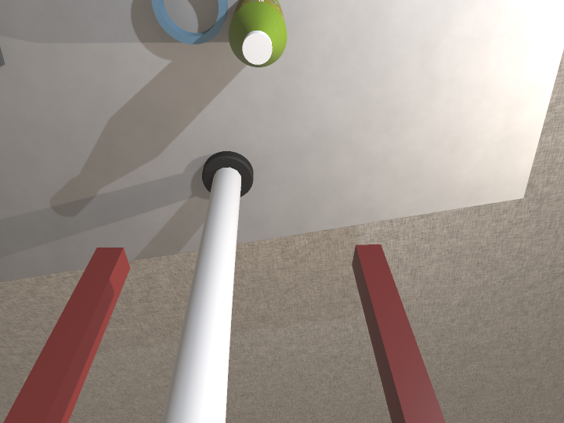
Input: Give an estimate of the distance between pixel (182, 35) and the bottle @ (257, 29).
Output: Around 0.17 m, point to point.
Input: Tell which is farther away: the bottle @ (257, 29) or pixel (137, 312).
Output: That would be pixel (137, 312).
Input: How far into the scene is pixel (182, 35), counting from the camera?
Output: The camera is 0.50 m from pixel (182, 35).
